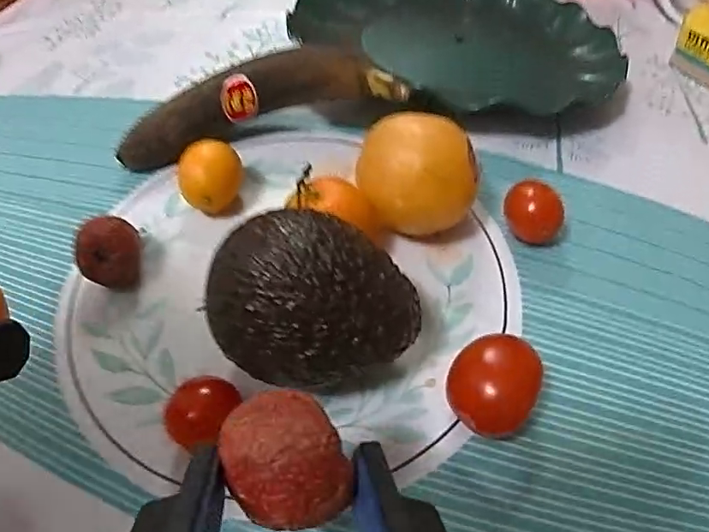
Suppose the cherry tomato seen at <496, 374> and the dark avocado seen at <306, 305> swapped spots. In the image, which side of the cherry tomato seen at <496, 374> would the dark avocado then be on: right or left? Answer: right
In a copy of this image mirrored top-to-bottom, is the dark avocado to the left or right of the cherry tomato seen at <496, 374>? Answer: left
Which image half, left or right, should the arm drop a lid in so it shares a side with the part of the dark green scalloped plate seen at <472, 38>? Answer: right
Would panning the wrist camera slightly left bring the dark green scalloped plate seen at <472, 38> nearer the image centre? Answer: no
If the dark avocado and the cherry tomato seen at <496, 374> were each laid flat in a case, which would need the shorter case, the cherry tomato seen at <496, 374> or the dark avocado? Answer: the cherry tomato
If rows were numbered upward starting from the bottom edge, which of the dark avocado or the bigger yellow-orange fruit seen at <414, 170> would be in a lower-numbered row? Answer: the dark avocado
